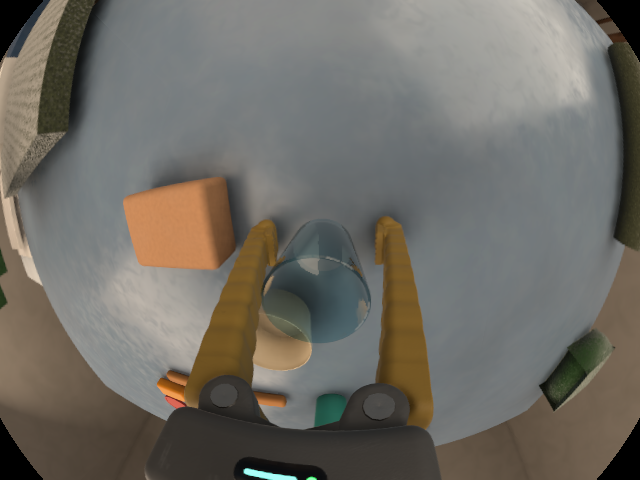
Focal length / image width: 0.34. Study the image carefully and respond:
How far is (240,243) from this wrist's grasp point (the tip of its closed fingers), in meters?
0.101

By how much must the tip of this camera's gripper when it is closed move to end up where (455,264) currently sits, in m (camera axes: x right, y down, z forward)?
(0.164, 0.034, 0.007)

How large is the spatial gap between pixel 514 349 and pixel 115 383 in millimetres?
1502

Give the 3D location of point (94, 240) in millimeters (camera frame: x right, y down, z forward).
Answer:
(-442, 1, 270)

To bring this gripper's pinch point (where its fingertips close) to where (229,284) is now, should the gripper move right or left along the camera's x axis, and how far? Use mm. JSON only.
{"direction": "left", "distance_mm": 60}

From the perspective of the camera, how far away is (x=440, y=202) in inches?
8.52

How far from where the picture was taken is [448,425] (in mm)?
432

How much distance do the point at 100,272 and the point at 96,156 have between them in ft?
0.793

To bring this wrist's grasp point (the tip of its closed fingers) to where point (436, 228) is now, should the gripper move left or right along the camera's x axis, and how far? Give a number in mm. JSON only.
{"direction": "right", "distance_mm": 126}

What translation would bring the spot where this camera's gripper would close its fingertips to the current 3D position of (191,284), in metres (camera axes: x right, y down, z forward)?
(-0.192, 0.068, 0.043)

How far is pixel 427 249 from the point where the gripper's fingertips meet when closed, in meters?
0.120

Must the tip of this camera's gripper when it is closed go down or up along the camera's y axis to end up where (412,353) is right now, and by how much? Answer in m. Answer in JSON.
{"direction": "down", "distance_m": 0.045}

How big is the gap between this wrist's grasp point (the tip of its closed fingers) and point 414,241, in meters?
0.101

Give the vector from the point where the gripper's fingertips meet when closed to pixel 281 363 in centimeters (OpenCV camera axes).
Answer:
(-5.6, 16.3, 1.8)

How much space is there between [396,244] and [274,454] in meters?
0.158

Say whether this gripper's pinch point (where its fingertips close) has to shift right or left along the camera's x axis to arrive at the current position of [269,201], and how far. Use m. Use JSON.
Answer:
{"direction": "left", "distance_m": 0.060}

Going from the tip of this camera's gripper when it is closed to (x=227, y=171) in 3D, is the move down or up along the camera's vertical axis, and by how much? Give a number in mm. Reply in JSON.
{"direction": "up", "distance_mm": 71}

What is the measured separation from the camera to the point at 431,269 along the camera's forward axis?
24.5 centimetres

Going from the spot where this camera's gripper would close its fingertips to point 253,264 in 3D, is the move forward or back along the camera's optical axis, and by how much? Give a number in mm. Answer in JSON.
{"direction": "back", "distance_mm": 86}

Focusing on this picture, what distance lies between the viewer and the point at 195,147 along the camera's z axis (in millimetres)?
210
